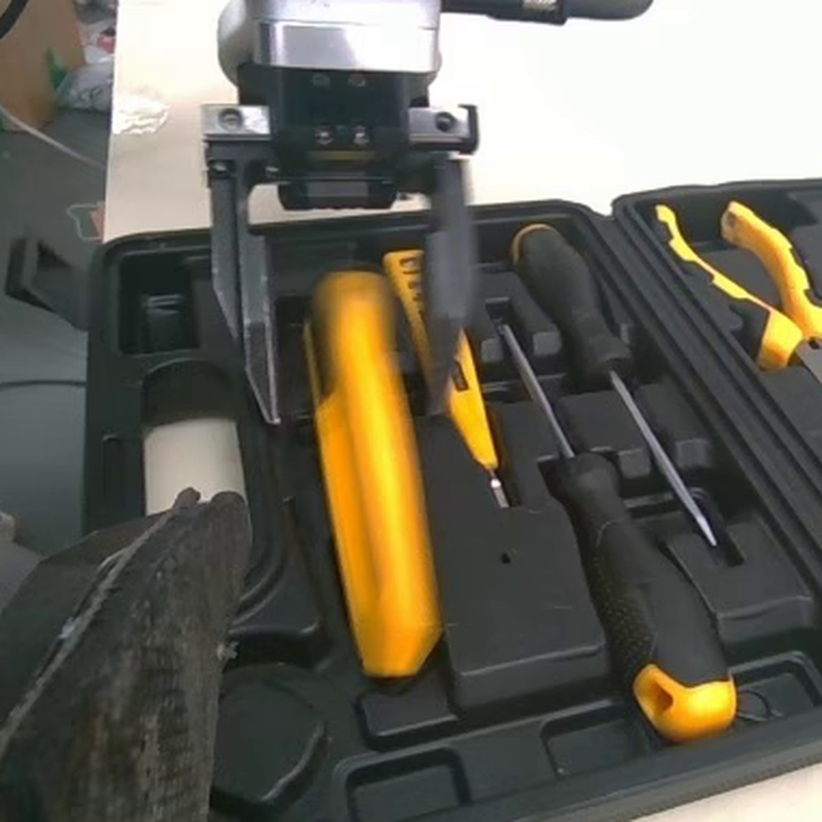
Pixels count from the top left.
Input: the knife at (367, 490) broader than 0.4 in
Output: yes
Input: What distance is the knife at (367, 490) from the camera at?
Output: 21.1 cm
